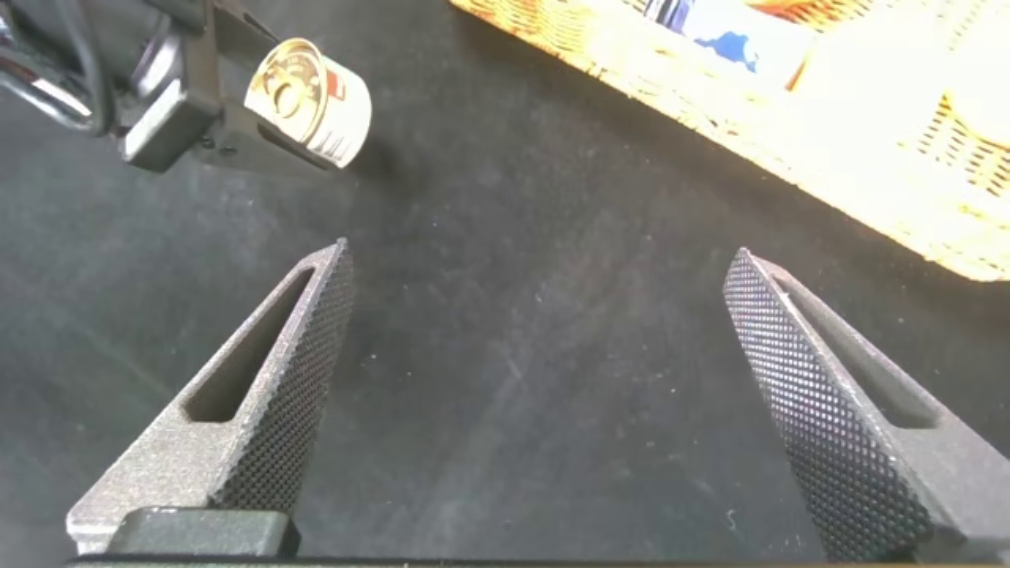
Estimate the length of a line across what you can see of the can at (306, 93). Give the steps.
Actual size: about 6.9 cm
Endpoints: (263, 63), (365, 134)
Size in the image = sqrt((365 - 263)^2 + (134 - 63)^2) = 124 px
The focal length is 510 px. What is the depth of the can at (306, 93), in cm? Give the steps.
Distance from the camera = focal length * actual size / size in the image = 510 * 6.9 / 124 = 28.4 cm
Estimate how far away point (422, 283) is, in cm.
31.9
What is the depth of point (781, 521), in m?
0.285
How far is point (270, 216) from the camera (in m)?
0.331
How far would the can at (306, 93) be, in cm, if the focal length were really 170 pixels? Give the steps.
Distance from the camera = focal length * actual size / size in the image = 170 * 6.9 / 124 = 9.5 cm
